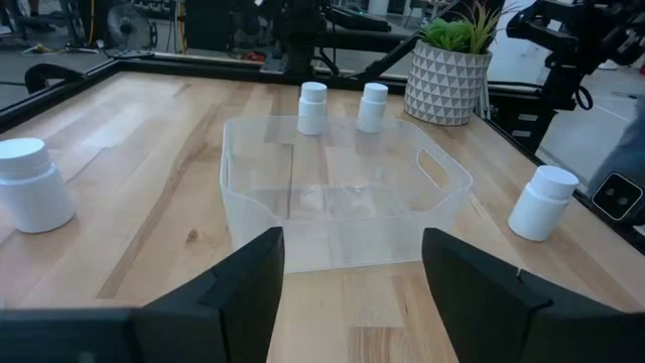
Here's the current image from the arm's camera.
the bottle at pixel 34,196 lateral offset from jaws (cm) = 24.3 left
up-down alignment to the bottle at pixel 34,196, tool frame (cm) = 4.1 down
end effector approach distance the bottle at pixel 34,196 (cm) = 14.2
